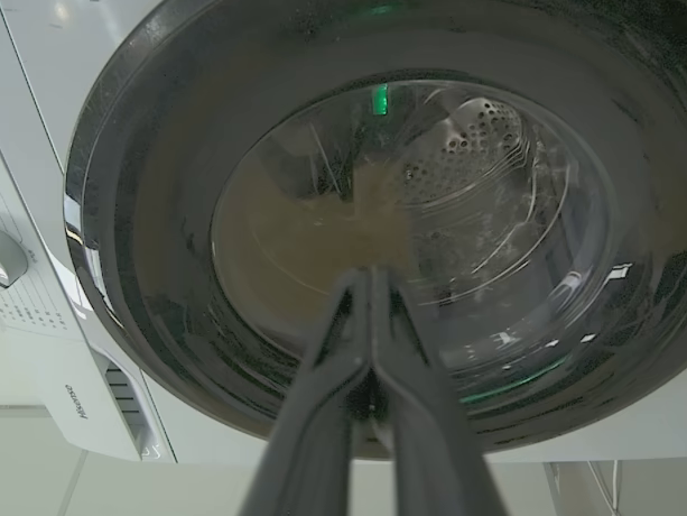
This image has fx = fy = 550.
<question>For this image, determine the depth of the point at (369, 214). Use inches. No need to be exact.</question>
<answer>17 in</answer>
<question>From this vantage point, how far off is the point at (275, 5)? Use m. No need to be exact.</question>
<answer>0.28 m</answer>
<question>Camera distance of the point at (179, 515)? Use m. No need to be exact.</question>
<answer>1.14 m</answer>
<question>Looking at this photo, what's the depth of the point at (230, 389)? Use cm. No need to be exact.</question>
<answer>49 cm</answer>
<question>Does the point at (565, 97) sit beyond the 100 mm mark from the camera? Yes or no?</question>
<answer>yes</answer>
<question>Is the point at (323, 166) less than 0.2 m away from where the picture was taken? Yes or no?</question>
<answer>no</answer>
